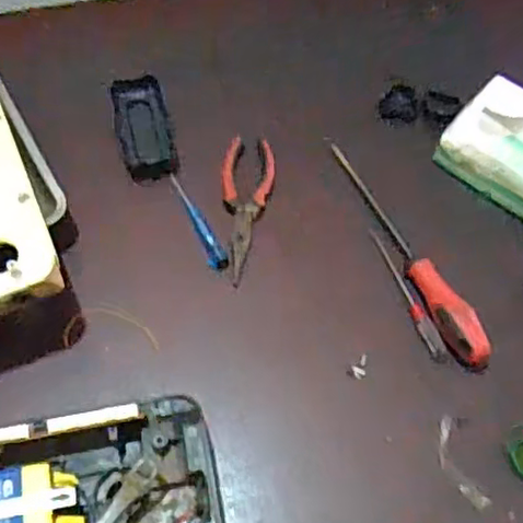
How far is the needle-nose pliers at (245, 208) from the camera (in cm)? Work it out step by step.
Opposite edges: (238, 136), (238, 287)
Physical size across the view ≈ 14.1 cm
Size in the image = 287 − 136 = 151 px
Focal length ≈ 700 px
Distance = focal length × physical size / size in the image = 700 × 14.1 / 151 = 65.4 cm
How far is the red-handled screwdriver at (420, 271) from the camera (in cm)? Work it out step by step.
Opposite edges: (334, 144), (467, 367)
Physical size across the view ≈ 23.5 cm
Size in the image = √((467 − 334)² + (367 − 144)²) = 260 px
Distance = focal length × physical size / size in the image = 700 × 23.5 / 260 = 63.3 cm
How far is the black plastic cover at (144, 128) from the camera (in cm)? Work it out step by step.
Opposite edges: (132, 78), (155, 180)
Physical size across the view ≈ 10.5 cm
Size in the image = √((155 − 132)² + (180 − 78)²) = 105 px
Distance = focal length × physical size / size in the image = 700 × 10.5 / 105 = 70.0 cm
